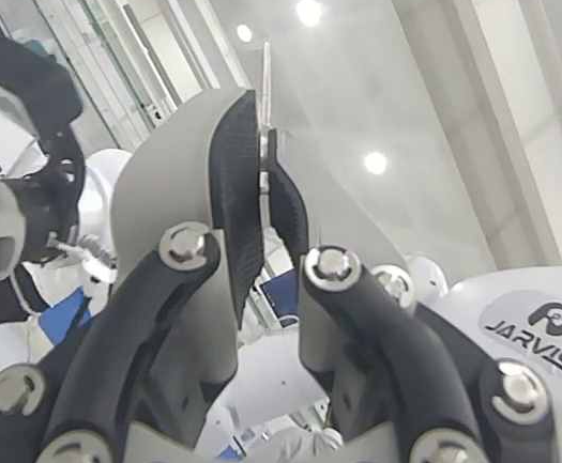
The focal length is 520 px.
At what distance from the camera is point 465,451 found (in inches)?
2.70

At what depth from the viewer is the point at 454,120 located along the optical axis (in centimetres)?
509.7

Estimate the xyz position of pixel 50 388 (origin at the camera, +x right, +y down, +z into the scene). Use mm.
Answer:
(-34, 23, 79)

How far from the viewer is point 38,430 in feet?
0.242

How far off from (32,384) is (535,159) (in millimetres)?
5195

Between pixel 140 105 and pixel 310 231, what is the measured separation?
19.721ft

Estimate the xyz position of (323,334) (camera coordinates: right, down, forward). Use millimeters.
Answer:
(7, 17, 92)

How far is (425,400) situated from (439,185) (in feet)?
18.885

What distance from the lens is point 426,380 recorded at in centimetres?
7.6

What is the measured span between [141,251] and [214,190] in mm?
20

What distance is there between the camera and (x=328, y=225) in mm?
104

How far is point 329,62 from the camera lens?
212.75 inches

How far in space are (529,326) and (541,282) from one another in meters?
0.057

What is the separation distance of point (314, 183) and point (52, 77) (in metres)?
0.197

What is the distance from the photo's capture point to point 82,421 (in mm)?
70

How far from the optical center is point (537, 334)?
1.248ft

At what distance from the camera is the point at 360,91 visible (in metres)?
5.408

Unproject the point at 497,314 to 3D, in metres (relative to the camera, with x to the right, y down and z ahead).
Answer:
(0.165, 0.063, 0.414)
